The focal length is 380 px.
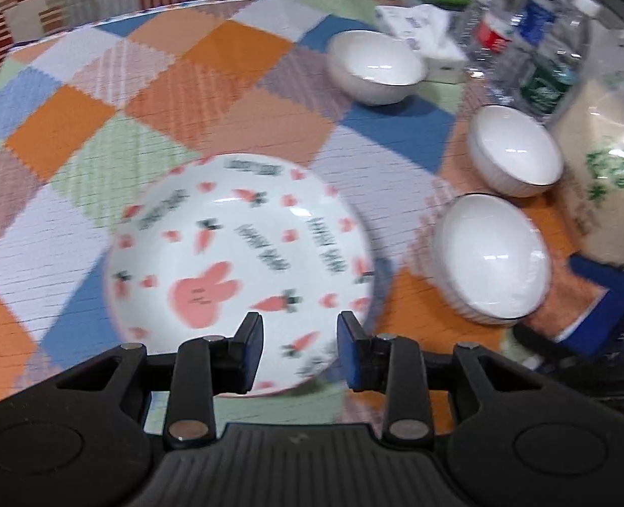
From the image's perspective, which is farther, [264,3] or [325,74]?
[264,3]

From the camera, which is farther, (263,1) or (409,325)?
(263,1)

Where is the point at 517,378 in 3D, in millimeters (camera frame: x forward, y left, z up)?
(78, -50, -31)

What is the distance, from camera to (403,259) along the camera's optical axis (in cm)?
34.7

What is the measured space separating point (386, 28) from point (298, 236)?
0.38 meters

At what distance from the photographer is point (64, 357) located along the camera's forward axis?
26.1 cm

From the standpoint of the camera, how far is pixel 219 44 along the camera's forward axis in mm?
463

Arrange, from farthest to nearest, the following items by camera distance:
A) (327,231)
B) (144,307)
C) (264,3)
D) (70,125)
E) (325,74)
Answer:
(264,3) > (325,74) > (70,125) > (327,231) > (144,307)

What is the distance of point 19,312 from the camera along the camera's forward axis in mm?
269

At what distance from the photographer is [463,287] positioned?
0.33 meters

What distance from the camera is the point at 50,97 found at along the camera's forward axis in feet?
1.27

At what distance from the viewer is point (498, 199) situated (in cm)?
31.7

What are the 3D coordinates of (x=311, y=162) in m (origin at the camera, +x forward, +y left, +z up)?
(0.385, 0.000, 0.095)

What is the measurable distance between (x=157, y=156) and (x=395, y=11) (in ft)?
1.35

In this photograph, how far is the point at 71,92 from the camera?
1.291 ft

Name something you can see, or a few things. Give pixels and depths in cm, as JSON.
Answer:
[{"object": "rabbit-and-carrot plate", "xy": [241, 270], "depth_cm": 29.6}, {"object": "checkered tabletop", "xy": [151, 88], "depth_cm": 40.8}]

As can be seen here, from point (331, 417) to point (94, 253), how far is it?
25.3 centimetres

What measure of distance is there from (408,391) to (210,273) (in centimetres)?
23.8
